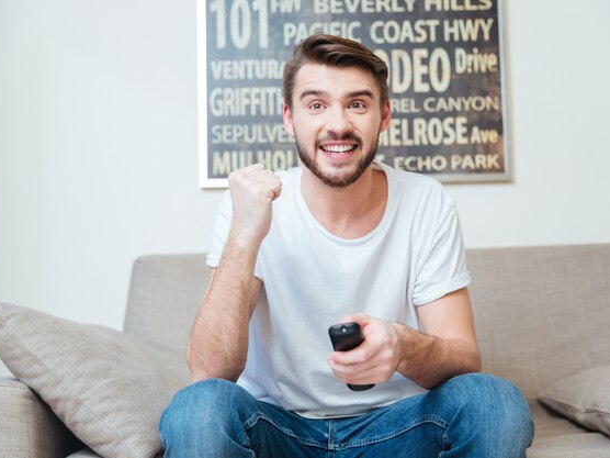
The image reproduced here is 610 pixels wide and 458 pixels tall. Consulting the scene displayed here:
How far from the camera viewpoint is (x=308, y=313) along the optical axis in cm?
171

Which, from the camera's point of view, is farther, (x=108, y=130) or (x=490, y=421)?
(x=108, y=130)

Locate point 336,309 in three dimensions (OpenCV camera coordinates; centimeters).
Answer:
(7, 17, 171)

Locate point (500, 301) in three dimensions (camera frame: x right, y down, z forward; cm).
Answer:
(55, 20, 221)

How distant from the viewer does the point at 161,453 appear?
155 centimetres

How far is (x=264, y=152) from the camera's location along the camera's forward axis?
8.19 feet

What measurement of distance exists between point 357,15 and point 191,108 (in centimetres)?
60

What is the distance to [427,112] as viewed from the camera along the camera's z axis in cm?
251

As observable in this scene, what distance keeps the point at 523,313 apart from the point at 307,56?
3.18ft

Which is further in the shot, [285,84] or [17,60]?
[17,60]

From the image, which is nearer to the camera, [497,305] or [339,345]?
[339,345]

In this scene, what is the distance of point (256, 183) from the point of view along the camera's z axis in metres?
1.65

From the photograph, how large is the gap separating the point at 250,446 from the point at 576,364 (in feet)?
3.68

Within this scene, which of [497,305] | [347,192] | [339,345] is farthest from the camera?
[497,305]

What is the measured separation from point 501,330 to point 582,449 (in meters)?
0.58

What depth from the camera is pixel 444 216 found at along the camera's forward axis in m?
1.75

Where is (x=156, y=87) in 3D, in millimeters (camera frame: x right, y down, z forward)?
(-471, -448, 2509)

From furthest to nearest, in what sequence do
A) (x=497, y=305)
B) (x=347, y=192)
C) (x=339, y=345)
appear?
(x=497, y=305)
(x=347, y=192)
(x=339, y=345)

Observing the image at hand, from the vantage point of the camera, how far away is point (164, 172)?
2.50 m

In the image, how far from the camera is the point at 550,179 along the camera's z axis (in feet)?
8.26

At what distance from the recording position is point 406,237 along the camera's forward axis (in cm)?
174

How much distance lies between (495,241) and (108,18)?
1413mm

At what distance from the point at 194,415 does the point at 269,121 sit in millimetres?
1341
